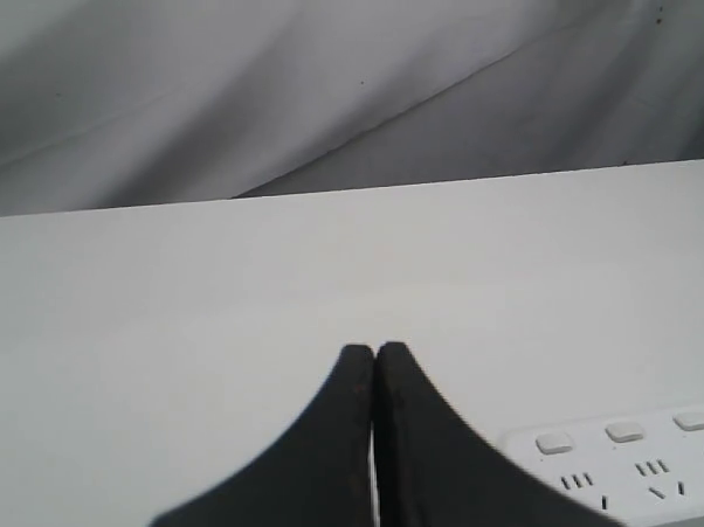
1. What do the fingertips have to move, sideways, up/down and forward/back, to reach the power strip @ (655, 467)? I need it in cm. Use signs: + is right and up and forward.
(14.0, -13.1, 13.5)
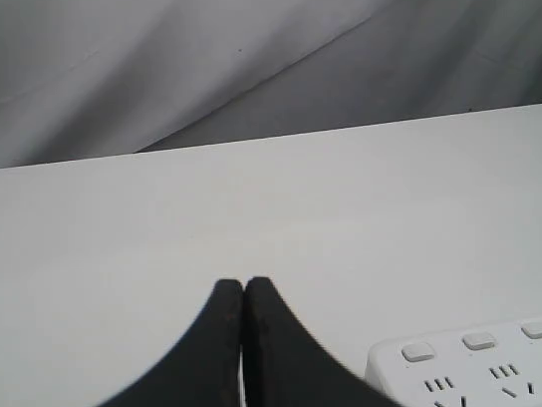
2. What do the fingertips have to move, sideways, up/down and forward/back, to reach the power strip @ (482, 379)? I need it in cm. Use signs: + is right and up and forward.
(13.7, -12.3, 12.9)
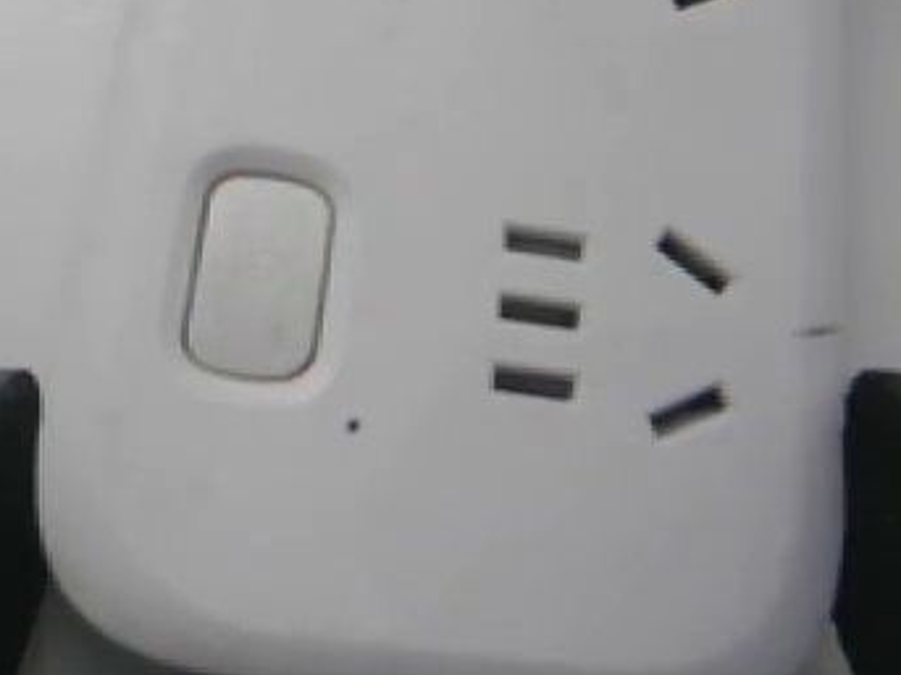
3. What do the fingertips have to move, sideways, up/down and forward/back, to reach the power strip @ (439, 132)? I need it in cm. Positive means right and up and forward.
(-0.1, 3.5, 1.0)
